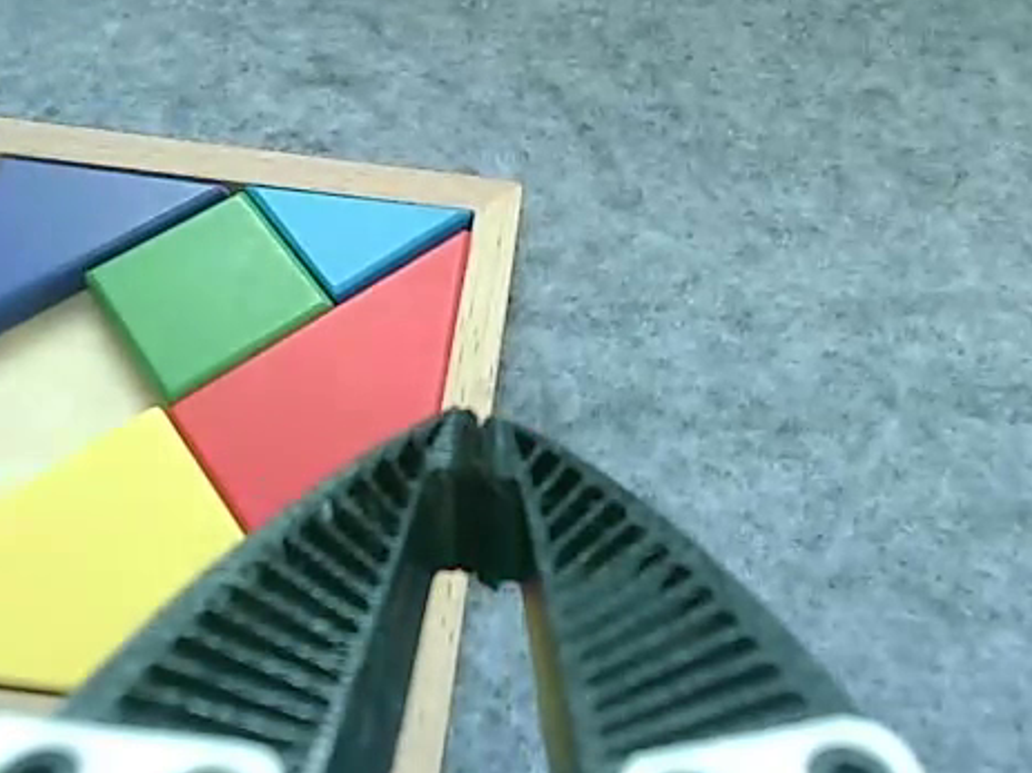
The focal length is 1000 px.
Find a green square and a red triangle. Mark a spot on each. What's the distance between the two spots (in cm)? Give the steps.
Green square: pixel (215, 288), depth ≈ 19.5 cm
Red triangle: pixel (324, 395), depth ≈ 18.5 cm
Offset across the image ≈ 3.0 cm
Depth offset = 19.5 - 18.5 = 1.0 cm
Distance = √(offset across the image² + depth offset²) = √(3.0² + 1.0²) = 3.2 cm
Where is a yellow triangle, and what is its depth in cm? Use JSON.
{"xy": [32, 589], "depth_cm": 16.1}
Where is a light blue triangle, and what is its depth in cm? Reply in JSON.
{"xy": [353, 239], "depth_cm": 20.4}
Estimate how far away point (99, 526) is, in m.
0.168
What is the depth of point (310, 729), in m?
0.076
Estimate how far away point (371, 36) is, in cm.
25.0
